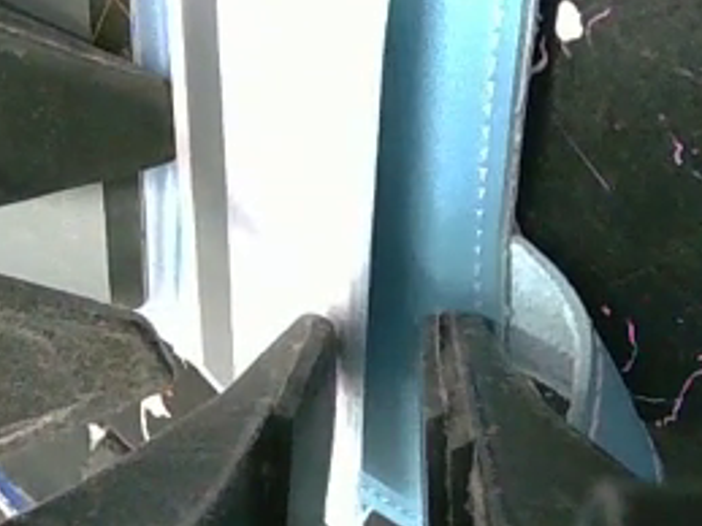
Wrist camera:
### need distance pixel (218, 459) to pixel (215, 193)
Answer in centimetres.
9.4 cm.

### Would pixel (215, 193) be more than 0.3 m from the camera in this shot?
No.

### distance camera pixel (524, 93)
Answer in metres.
0.130 m.

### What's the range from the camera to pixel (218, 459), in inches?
3.6 in.

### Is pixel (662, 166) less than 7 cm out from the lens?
No.

